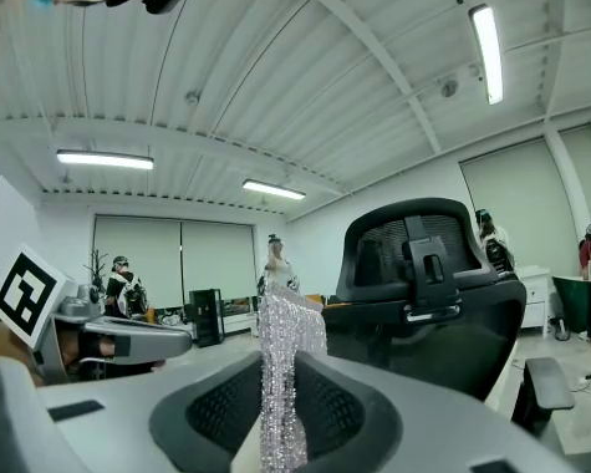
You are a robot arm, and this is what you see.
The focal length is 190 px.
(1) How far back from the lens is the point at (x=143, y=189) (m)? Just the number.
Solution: 2.844
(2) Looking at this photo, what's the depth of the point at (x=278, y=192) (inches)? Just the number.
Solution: 121.6
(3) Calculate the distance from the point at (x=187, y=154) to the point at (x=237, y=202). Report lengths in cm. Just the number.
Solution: 180.5
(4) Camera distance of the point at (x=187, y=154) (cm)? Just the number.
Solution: 234.6
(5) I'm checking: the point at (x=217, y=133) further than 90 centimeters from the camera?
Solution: Yes
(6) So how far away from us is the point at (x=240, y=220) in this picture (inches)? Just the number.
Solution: 170.8
